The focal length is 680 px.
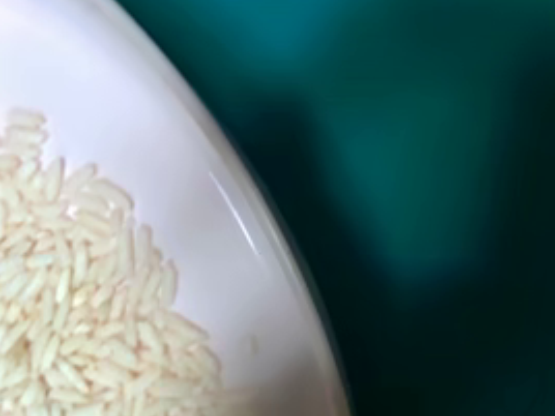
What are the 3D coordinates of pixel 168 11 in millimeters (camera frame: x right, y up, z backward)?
(-15, 28, -99)

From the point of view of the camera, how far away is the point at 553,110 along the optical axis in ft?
0.270

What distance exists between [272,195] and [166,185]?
0.017m

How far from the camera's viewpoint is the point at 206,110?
0.100 meters

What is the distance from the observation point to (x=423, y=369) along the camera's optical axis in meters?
0.096

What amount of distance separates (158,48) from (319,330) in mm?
47

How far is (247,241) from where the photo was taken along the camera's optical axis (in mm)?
101

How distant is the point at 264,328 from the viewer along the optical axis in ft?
0.334

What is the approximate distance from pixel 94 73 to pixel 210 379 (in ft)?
0.163

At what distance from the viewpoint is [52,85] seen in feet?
0.359

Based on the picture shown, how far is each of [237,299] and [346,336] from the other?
0.69 inches

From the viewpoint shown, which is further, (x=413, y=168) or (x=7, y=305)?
(x=7, y=305)

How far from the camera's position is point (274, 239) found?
98mm

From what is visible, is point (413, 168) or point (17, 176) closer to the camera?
point (413, 168)

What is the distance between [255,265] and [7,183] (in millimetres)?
44

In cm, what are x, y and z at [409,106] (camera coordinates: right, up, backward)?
(1.8, 1.4, -8.9)

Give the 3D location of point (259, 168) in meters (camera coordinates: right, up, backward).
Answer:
(-0.002, 0.006, -0.099)

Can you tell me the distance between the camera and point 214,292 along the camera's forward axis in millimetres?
105

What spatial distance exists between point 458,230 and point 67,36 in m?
0.065

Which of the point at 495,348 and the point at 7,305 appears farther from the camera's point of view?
the point at 7,305

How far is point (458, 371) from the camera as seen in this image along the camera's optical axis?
0.093m
